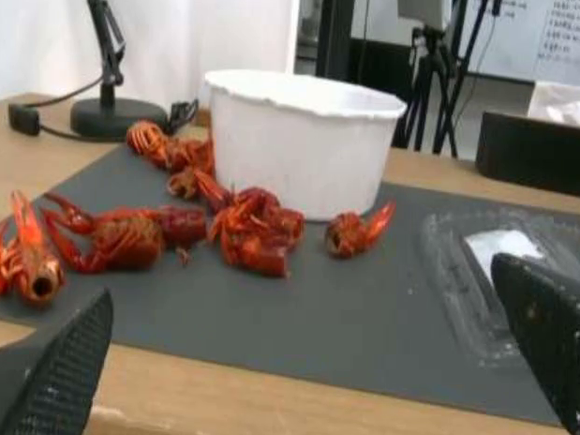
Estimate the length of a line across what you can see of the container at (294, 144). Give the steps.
True span ≈ 18.0 cm
Endpoints: (212, 129), (385, 162)
Span in pixels = sqrt((385 - 212)^2 + (162 - 129)^2) = 176 px
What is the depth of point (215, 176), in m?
0.514
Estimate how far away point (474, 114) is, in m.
2.580
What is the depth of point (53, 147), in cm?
59.2
